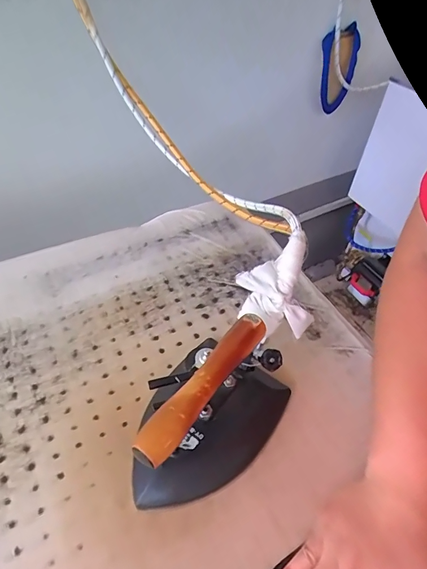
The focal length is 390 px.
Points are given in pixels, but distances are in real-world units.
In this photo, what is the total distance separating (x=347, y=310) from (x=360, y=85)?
82.4 centimetres

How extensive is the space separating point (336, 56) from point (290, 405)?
957mm

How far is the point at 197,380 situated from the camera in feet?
1.137

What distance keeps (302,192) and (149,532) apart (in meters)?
1.170

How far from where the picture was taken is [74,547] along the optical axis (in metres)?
0.354

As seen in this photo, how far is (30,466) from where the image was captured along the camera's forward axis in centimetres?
39.7

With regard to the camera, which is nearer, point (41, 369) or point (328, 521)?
point (328, 521)

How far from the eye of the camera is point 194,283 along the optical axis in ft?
1.869

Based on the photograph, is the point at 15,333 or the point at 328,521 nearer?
the point at 328,521

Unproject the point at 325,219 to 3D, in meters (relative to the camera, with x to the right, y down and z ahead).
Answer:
(0.419, -0.243, 1.448)

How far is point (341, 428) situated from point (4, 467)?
0.363 m

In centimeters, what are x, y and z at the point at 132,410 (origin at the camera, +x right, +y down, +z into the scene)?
(-9.3, 14.5, 44.3)

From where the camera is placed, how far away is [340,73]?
1.049 metres

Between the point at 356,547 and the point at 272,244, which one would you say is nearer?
the point at 356,547

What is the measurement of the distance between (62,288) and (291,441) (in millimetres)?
370

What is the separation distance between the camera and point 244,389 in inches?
17.22

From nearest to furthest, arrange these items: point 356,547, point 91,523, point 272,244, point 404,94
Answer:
point 356,547, point 91,523, point 272,244, point 404,94

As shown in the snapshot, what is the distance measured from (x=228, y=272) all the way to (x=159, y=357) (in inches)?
6.85

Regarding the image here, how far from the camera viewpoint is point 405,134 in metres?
1.106

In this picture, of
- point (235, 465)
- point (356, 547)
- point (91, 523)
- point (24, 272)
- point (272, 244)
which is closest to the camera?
point (356, 547)

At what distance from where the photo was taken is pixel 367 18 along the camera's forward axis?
3.208 feet

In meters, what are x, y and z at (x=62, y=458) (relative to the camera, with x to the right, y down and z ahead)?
(-0.159, 0.183, 0.405)

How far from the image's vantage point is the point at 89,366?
47.7cm
